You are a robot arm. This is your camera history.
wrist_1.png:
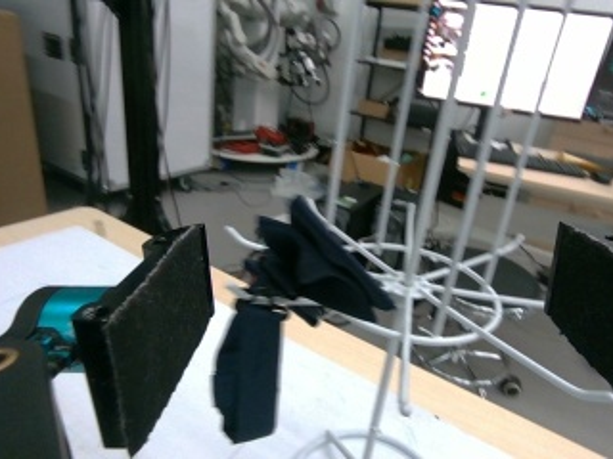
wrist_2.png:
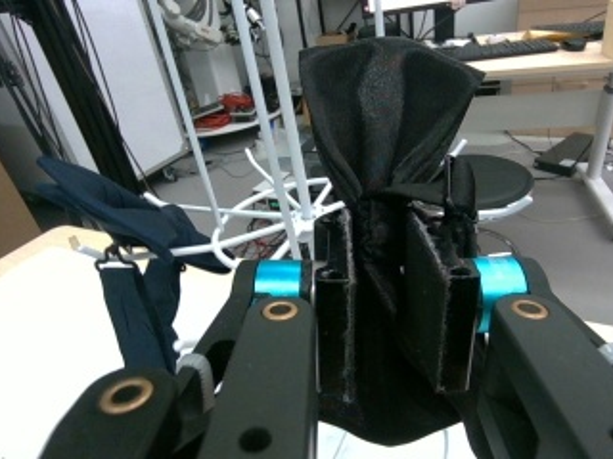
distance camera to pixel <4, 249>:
1.85 m
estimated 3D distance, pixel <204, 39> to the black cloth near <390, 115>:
2.91 m
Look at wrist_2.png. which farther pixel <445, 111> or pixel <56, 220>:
Pixel <56, 220>
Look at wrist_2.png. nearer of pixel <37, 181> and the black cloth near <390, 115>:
The black cloth near <390, 115>
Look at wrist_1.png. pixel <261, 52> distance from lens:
2.86 m
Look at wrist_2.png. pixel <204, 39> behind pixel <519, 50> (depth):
1.39 m
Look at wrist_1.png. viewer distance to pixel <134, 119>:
1.38 m
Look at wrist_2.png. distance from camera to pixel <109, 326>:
0.49 m
